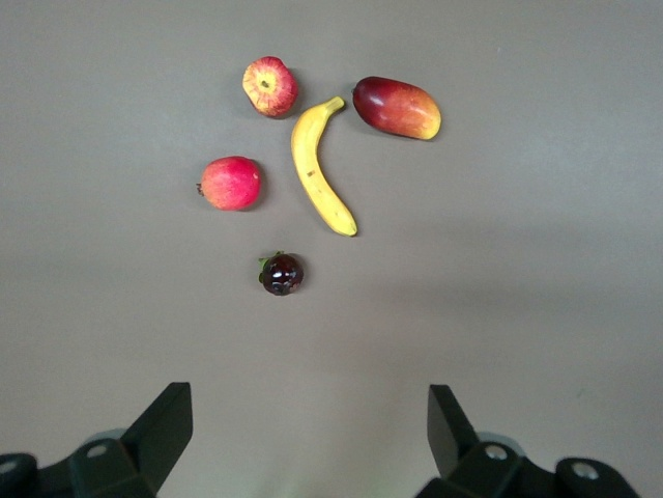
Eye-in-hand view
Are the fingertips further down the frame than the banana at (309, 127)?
yes

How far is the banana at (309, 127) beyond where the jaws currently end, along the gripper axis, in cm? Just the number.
38.9

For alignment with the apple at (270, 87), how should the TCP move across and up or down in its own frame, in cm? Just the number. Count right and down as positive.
(-7.1, -24.0)

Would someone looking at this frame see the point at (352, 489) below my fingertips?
yes

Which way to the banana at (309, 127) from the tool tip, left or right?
left

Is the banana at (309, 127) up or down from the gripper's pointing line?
up

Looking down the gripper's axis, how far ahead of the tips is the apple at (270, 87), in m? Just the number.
0.361

